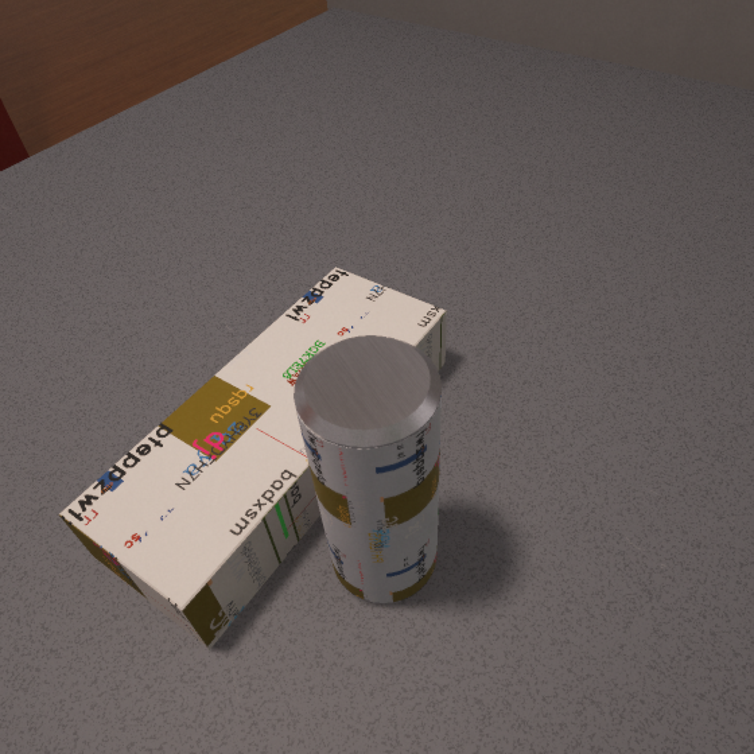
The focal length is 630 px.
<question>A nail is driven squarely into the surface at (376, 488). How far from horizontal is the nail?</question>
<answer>approx. 0°</answer>
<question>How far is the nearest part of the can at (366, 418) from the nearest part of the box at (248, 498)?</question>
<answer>approx. 0.015 m</answer>
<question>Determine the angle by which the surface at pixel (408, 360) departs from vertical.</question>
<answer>approx. 90°</answer>
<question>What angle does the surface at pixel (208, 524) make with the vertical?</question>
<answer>approx. 90°</answer>
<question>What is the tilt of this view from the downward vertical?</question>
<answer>approx. 43°</answer>
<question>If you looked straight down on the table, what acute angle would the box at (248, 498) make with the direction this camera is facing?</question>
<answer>approx. 38°</answer>
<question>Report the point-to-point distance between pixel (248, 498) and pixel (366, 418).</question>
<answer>approx. 0.109 m</answer>
